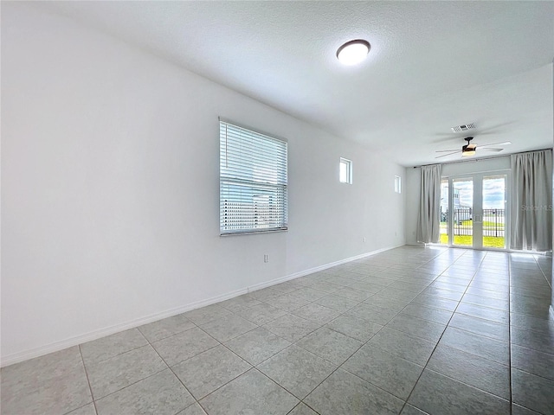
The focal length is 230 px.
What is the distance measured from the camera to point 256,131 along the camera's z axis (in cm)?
328

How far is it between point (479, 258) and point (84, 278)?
7401 mm

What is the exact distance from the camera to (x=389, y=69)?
101 inches

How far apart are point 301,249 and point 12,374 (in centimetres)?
332

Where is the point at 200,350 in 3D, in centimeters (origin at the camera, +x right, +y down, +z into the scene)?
(-61, 115, 185)

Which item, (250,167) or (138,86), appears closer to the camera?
(138,86)

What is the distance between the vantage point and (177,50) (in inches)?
90.8

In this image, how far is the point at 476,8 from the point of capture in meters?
1.79

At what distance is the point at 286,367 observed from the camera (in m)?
1.64

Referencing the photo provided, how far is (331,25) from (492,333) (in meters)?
3.06

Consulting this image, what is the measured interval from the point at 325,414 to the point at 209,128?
2.81m

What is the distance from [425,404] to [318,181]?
3436 millimetres

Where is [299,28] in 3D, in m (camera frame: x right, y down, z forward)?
(0.20, -1.56, 2.01)

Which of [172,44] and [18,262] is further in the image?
[172,44]

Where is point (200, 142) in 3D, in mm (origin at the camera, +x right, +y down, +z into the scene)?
(-902, -769, 2717)

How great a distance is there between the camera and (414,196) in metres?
7.86

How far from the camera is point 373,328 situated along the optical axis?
2.18 meters

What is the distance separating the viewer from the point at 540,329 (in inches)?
83.4

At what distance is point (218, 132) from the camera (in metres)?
2.87

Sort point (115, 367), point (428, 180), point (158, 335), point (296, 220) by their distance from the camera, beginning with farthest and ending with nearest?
point (428, 180), point (296, 220), point (158, 335), point (115, 367)

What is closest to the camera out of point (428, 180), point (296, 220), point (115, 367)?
point (115, 367)

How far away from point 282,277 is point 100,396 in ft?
8.33

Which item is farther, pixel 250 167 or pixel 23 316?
pixel 250 167
